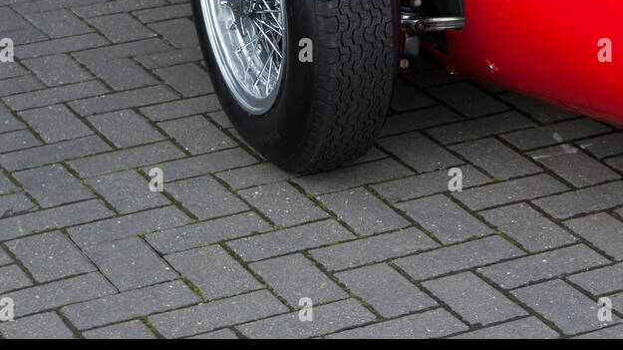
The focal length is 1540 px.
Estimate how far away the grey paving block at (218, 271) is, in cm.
380.2
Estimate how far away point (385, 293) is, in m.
3.713
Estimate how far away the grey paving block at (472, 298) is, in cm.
367.6
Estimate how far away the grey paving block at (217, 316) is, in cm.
362.7
